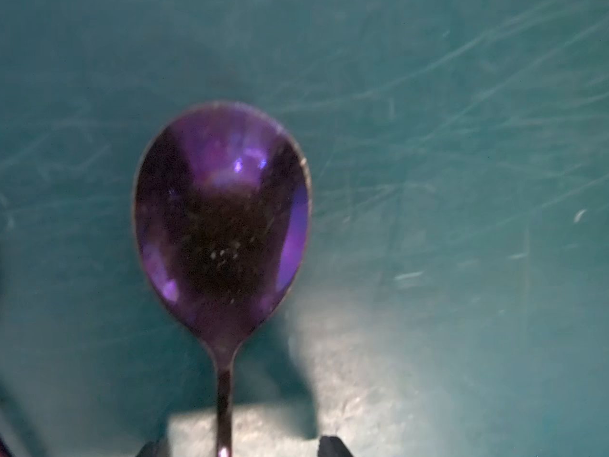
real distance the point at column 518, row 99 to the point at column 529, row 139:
1.1cm
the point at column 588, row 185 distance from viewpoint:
10.7cm
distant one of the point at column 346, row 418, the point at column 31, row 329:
The point at column 346, row 418
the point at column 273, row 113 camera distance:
8.0cm
